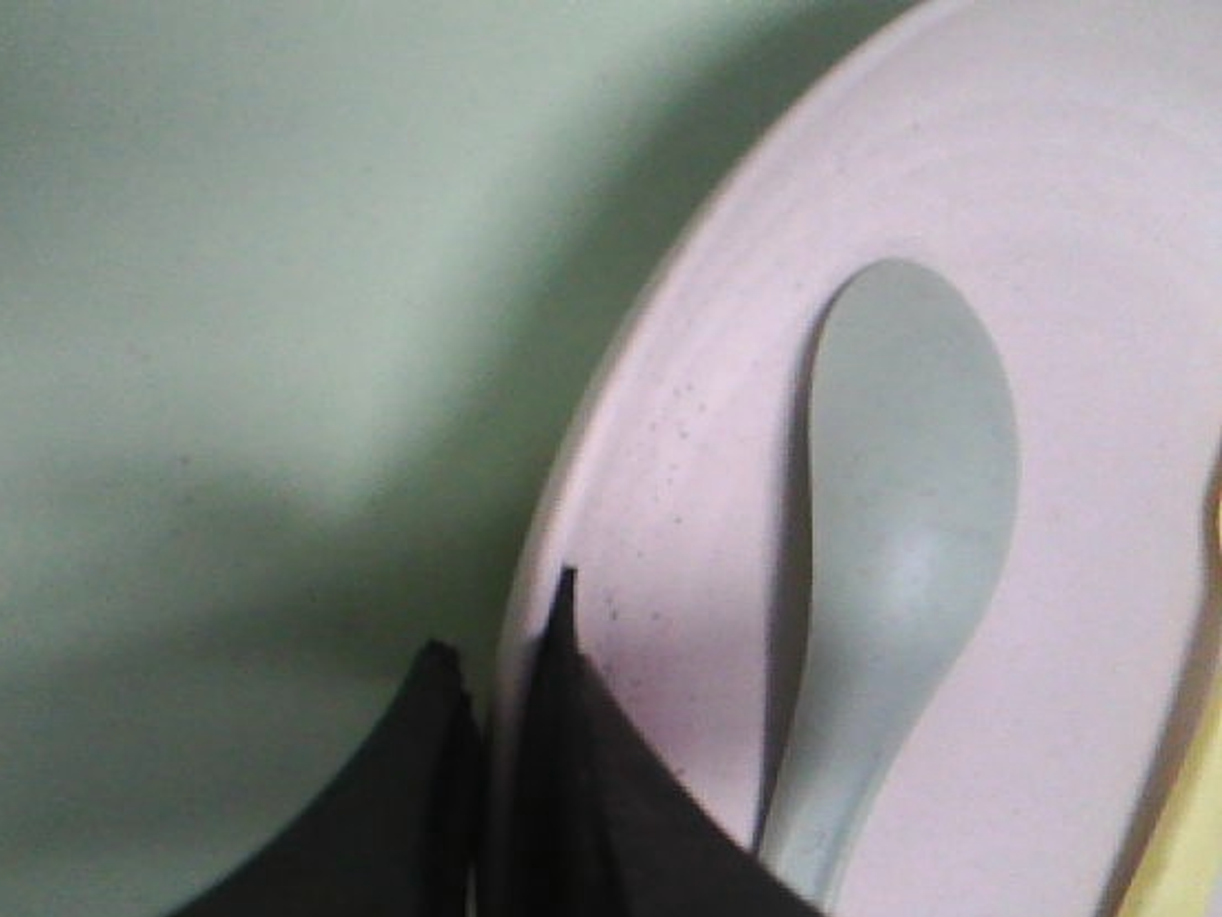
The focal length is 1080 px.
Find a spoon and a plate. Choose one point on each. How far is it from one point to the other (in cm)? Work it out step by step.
Spoon: pixel (915, 464), depth ≈ 16.2 cm
Plate: pixel (1028, 149), depth ≈ 17.3 cm
Difference in the image plane ≈ 5.5 cm
Depth difference = 17.3 − 16.2 = 1.1 cm
Straight-line distance = √(difference in the image plane² + depth difference²) = √(5.5² + 1.1²) = 5.6 cm
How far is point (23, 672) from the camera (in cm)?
11.7
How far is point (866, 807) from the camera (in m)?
0.172
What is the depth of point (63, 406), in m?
0.119
